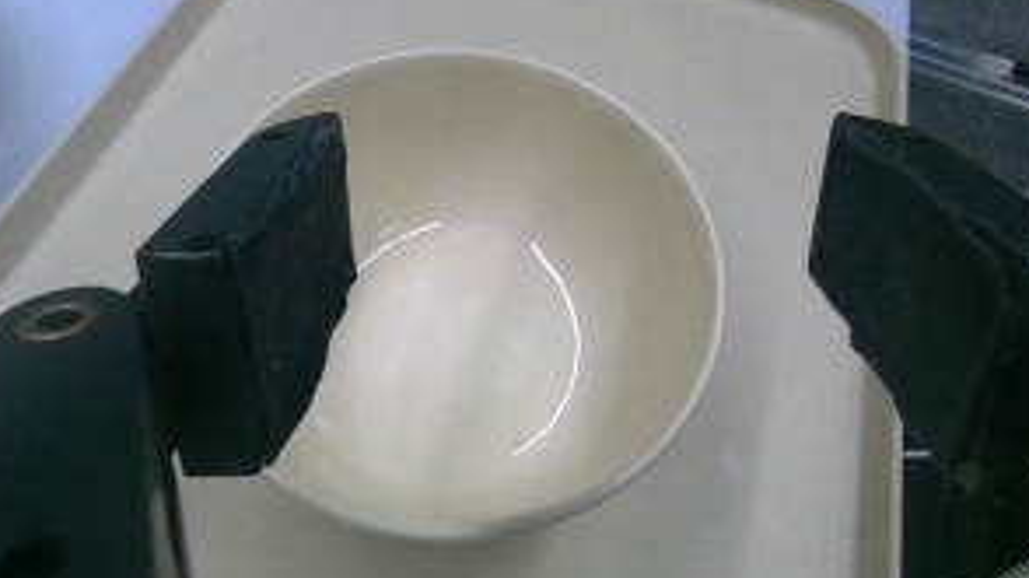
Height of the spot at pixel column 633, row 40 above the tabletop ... 0.0 inches
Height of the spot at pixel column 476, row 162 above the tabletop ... 1.2 inches
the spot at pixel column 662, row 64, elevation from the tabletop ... 0.0 inches
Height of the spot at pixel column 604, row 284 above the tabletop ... 0.7 inches
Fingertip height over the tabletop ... 4.6 inches
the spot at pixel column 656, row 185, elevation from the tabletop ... 2.3 inches
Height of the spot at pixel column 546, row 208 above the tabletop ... 0.9 inches
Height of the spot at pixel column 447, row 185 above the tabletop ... 0.8 inches
